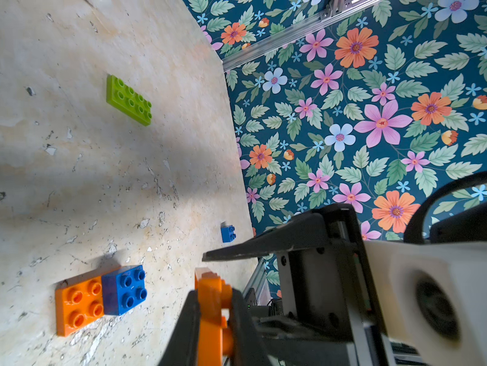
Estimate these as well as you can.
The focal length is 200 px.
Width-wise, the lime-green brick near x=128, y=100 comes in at 3.1 centimeters.
